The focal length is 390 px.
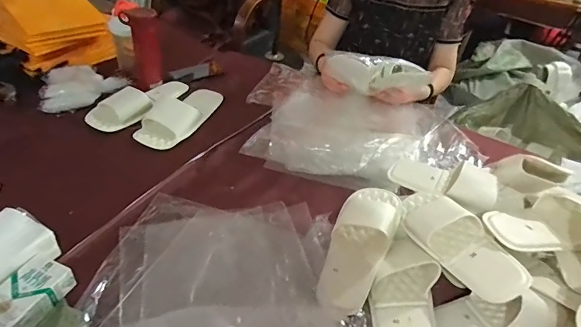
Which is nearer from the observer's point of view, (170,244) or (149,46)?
(170,244)

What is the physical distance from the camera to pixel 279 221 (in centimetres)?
73.1

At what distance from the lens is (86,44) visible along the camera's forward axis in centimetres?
104.4

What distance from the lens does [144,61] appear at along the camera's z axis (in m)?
1.08

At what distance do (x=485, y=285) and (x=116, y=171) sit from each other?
67.2cm

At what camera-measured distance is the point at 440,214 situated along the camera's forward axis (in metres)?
0.63

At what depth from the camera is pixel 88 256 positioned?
24.66 inches

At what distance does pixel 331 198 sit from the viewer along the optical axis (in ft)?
2.72

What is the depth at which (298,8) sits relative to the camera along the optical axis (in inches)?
95.59

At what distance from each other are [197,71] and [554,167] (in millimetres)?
862

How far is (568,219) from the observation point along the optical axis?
652mm

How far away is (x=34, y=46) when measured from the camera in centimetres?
97.4

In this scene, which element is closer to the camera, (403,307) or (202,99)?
(403,307)

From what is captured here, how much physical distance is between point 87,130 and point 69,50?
26.4 cm

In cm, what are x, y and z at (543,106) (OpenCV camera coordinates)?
(82.6, -18.6, 128.2)

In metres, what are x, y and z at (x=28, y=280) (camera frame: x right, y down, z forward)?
(-0.367, 0.164, 0.552)

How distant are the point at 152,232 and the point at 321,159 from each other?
0.37 m

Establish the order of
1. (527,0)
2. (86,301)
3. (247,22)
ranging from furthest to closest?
(527,0) → (247,22) → (86,301)

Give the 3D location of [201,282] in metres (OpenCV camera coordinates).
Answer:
(-0.138, 0.185, 0.611)

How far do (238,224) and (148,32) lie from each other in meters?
0.58

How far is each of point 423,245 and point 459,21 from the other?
0.80 metres

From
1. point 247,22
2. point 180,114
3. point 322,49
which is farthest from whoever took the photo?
point 247,22

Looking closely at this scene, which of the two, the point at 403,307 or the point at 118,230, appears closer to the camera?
the point at 403,307
